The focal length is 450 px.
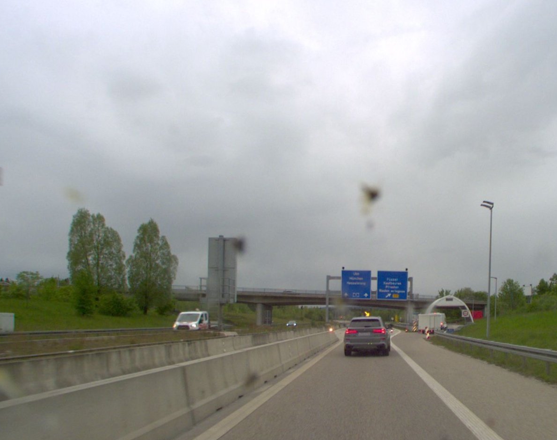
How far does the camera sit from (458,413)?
654 cm

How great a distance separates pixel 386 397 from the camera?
8338 mm

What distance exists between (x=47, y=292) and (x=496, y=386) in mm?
75644

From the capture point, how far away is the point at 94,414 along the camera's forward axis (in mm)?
4585

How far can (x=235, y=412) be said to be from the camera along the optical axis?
747 cm

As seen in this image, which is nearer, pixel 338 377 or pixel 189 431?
pixel 189 431

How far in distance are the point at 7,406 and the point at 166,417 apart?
2.53 metres

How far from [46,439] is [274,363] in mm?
9000

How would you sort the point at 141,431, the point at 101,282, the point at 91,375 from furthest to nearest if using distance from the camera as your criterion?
the point at 101,282, the point at 91,375, the point at 141,431

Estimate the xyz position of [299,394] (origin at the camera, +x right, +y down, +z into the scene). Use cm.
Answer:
(42, 358, 913)

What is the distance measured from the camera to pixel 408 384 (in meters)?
9.98

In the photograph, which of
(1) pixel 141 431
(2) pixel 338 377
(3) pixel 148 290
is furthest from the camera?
(3) pixel 148 290

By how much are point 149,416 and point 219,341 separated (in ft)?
48.8

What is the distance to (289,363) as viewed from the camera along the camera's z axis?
47.2 ft

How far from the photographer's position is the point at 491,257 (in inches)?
1278

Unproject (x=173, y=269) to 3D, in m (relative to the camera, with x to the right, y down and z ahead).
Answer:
(-15.83, 8.00, 74.73)

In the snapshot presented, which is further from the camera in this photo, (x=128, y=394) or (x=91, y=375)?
(x=91, y=375)

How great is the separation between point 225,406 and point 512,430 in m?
4.91

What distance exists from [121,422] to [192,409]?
1.84 m

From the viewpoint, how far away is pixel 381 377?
1145cm

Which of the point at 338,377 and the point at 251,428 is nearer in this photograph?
the point at 251,428

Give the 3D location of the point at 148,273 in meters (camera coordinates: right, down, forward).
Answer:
(-18.29, 8.06, 70.32)

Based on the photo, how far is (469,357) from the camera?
695 inches
